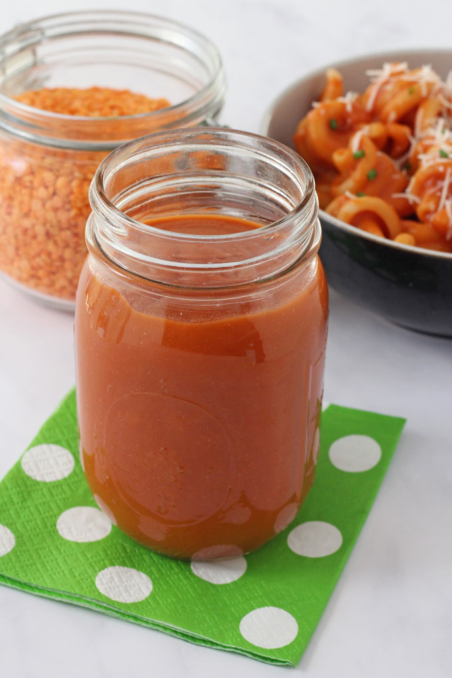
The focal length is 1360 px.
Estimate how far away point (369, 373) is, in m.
0.541
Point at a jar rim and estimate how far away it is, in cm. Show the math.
Location: (210, 195)
Edge pixels: (92, 207), (318, 209)
Size in the image = sqrt((318 - 92)^2 + (209 - 207)^2) = 226 px
Physical size ≈ 7.0 cm
Distance from the camera = focal length * physical size / size in the image = 1360 * 7.0 / 226 = 42.1 cm
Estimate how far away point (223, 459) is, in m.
0.421
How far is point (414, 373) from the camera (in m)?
0.540
